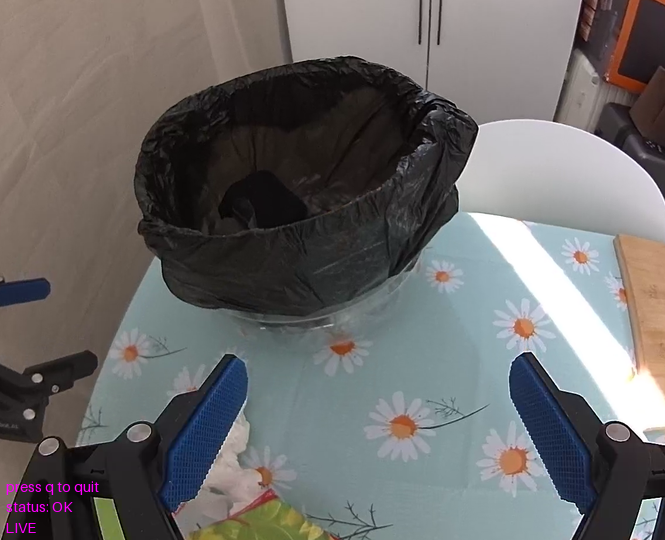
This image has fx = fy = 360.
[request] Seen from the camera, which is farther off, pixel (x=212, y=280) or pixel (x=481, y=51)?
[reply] Pixel (x=481, y=51).
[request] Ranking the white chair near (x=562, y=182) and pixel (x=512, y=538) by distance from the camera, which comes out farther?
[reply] The white chair near (x=562, y=182).
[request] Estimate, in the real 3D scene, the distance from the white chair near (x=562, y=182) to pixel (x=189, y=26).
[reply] 31.7 in.
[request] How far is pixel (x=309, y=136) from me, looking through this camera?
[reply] 15.2 in.
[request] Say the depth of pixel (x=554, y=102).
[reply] 40.3 in.
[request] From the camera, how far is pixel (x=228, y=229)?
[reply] 15.3 in.
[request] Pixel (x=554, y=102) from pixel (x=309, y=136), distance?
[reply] 44.7 in.
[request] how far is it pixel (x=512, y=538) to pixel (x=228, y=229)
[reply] 16.4 in.
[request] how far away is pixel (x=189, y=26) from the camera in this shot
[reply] 24.7 in.
